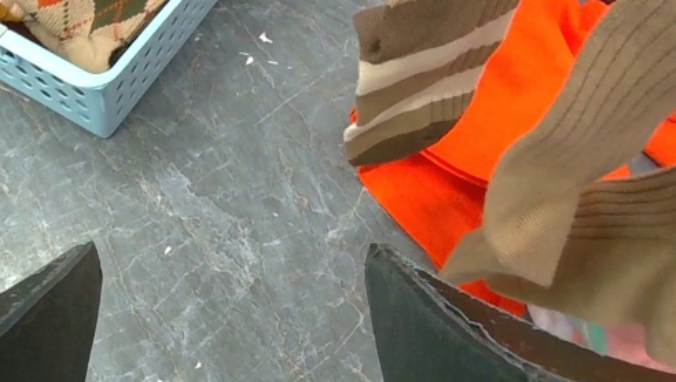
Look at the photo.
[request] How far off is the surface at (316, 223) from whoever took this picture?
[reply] approx. 399 mm
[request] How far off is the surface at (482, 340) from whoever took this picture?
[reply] approx. 90 mm
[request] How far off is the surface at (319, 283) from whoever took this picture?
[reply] approx. 382 mm
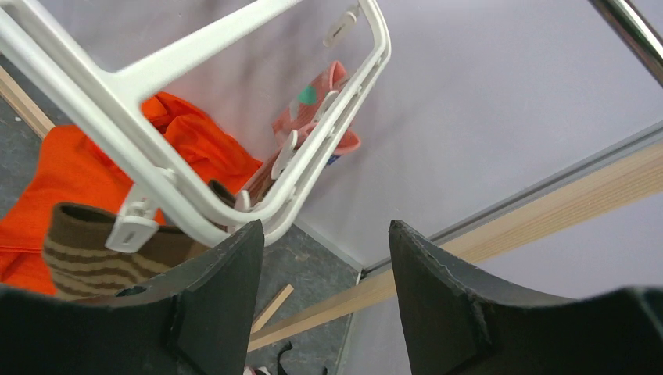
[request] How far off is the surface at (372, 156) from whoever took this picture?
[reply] approx. 576 mm
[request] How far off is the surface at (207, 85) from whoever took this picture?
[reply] approx. 582 mm
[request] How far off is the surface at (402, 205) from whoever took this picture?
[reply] approx. 623 mm
